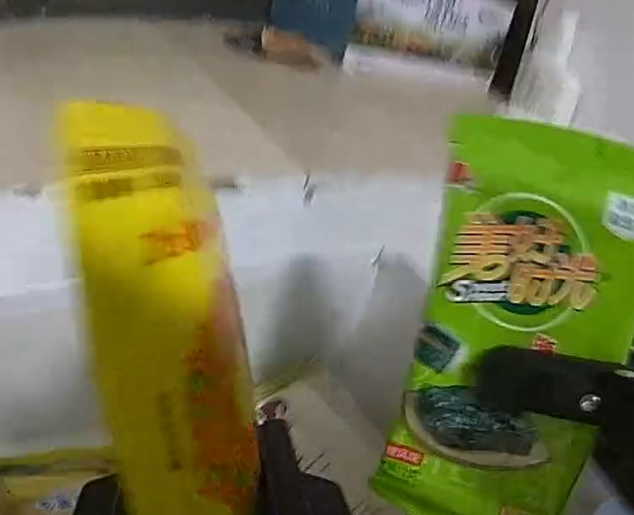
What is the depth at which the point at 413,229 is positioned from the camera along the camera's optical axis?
0.443 metres

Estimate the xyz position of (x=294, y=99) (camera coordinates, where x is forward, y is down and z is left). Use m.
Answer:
(0.508, -0.155, 0.019)

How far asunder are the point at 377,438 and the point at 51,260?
22.6 cm

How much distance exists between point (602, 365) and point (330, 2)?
0.655m

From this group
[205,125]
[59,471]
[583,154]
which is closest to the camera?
[583,154]

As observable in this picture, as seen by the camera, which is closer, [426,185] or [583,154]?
[583,154]

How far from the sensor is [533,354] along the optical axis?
149 mm

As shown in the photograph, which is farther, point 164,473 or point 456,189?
point 456,189

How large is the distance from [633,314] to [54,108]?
1.334 ft

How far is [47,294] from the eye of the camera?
0.746ft

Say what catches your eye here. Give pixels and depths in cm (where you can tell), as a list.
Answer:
- green bag [541,305]: 15.1 cm
- yellow snack pouch [169,357]

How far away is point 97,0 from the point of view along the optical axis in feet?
2.290

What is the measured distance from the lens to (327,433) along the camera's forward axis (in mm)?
296

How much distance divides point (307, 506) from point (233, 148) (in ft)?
1.085

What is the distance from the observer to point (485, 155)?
15.9 centimetres

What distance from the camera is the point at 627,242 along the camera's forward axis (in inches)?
5.39

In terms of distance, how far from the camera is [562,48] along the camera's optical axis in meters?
0.692

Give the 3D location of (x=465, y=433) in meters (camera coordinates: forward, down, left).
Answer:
(0.168, 0.057, -0.052)
